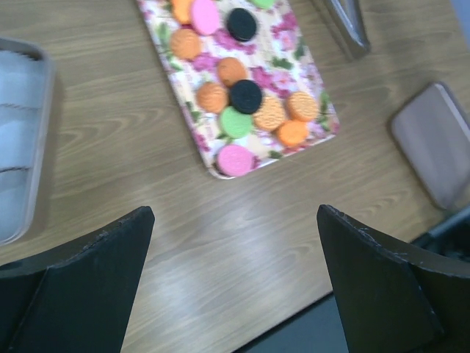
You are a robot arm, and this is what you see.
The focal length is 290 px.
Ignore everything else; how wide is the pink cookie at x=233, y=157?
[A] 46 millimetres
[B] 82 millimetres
A
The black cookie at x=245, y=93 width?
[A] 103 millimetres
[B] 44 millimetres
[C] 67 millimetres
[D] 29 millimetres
B
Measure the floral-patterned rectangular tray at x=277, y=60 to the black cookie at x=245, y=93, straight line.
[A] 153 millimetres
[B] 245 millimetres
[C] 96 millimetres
C
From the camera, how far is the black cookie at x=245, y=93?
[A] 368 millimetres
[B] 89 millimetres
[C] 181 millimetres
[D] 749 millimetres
A
